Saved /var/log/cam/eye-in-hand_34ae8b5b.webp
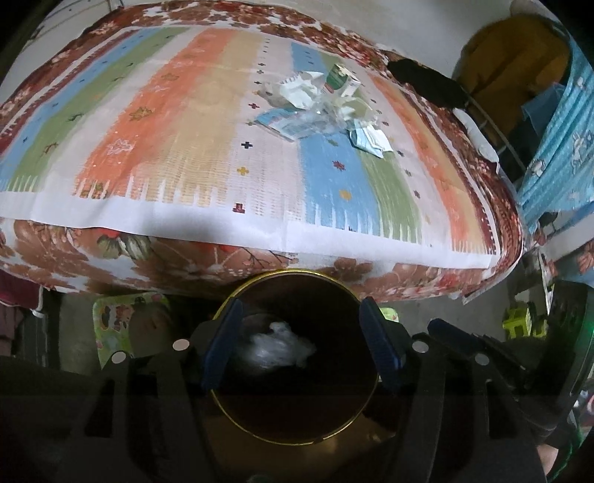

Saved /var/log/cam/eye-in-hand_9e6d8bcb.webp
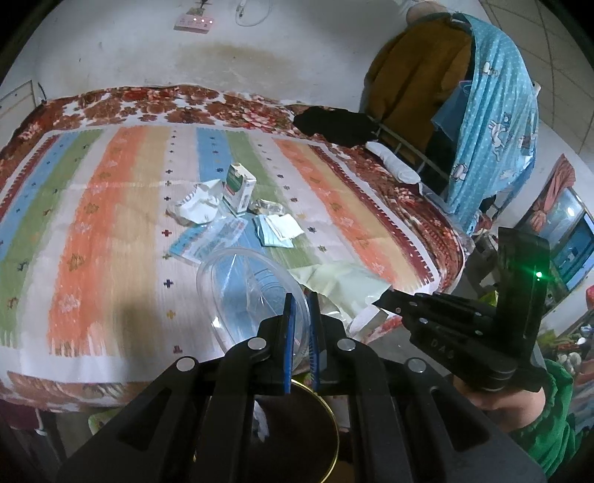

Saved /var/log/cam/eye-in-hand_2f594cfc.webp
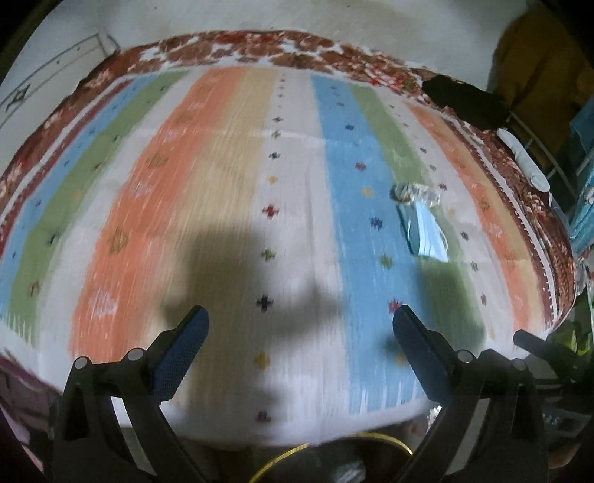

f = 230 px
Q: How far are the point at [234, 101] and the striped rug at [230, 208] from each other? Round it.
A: roughly 12 in
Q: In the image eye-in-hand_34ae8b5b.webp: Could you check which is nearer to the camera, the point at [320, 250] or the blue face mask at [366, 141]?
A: the point at [320, 250]
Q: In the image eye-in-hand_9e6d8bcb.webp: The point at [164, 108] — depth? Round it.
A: roughly 29 in
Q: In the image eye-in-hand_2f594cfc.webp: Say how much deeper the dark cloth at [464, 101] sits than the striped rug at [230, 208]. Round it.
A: roughly 18 in
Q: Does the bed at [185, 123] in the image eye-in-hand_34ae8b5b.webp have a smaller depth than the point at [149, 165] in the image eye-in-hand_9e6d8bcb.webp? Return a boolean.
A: true
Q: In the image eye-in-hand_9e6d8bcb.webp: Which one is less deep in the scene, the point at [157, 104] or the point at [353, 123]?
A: the point at [157, 104]
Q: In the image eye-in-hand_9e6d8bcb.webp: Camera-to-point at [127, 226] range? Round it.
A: roughly 14 in
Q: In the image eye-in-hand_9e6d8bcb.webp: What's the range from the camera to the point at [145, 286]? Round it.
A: roughly 12 in
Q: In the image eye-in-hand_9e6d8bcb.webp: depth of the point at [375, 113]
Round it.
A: roughly 50 in
